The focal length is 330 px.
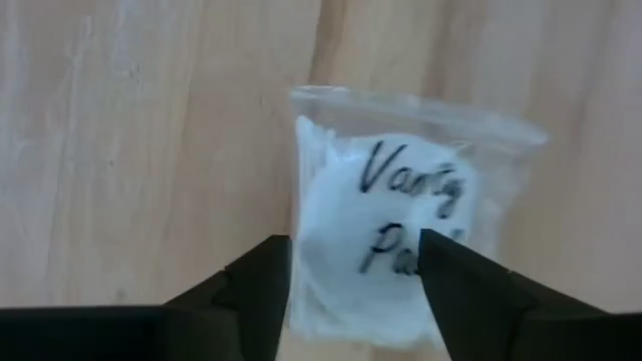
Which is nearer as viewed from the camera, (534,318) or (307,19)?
(534,318)

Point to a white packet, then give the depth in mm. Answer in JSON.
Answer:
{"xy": [402, 241], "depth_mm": 129}

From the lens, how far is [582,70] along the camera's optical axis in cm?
14.7

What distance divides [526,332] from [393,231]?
74mm

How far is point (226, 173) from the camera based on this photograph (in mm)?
141

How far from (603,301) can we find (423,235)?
0.124 meters

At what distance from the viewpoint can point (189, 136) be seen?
0.139 metres

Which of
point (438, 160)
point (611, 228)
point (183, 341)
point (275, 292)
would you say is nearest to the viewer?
point (183, 341)

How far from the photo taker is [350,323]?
13.8cm

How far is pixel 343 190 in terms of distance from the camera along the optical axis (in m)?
0.130

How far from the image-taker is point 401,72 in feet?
0.467

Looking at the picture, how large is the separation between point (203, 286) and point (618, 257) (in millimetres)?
188

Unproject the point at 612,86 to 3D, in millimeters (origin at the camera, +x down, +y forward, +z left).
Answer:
(-45, 148, -133)

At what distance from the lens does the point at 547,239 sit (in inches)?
5.97

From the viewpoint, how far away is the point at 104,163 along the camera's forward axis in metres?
0.137

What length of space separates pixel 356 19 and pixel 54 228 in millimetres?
158

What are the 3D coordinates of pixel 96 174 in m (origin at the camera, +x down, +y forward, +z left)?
(-0.004, 0.138, 0.097)

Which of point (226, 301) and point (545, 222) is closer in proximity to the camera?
point (226, 301)
